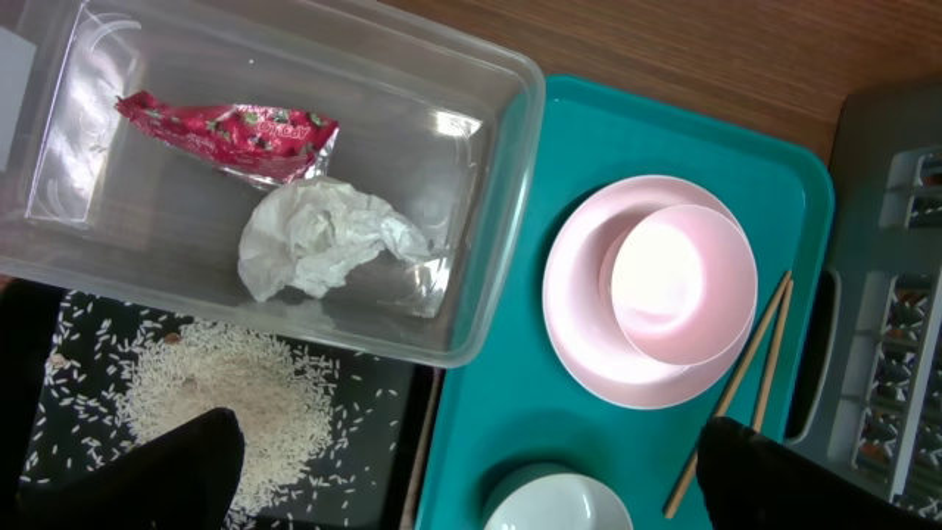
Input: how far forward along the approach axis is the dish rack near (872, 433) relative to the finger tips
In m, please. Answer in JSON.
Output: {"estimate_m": 0.192}
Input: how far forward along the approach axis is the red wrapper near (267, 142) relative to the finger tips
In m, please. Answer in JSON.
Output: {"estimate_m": 0.254}
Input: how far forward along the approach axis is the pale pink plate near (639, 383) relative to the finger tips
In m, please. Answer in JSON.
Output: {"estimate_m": 0.238}
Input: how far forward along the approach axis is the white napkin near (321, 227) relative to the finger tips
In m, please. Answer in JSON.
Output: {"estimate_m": 0.219}
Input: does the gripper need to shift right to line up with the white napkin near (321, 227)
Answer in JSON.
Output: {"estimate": false}
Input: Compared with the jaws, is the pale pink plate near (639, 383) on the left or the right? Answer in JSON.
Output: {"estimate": "right"}
